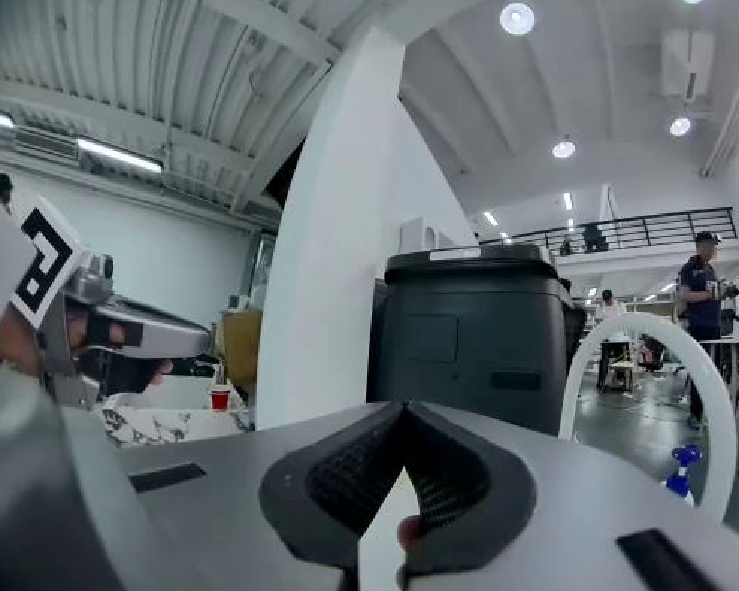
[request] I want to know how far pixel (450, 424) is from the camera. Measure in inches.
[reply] 3.0
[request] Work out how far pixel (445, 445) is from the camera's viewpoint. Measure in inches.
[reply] 2.8
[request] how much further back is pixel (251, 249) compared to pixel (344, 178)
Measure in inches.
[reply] 70.3
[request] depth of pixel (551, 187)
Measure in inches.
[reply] 161.8
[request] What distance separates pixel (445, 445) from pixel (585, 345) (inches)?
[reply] 8.8
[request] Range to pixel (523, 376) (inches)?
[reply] 17.4
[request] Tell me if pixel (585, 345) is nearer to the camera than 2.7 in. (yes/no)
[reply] No
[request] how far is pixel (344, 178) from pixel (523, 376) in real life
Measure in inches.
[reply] 28.0
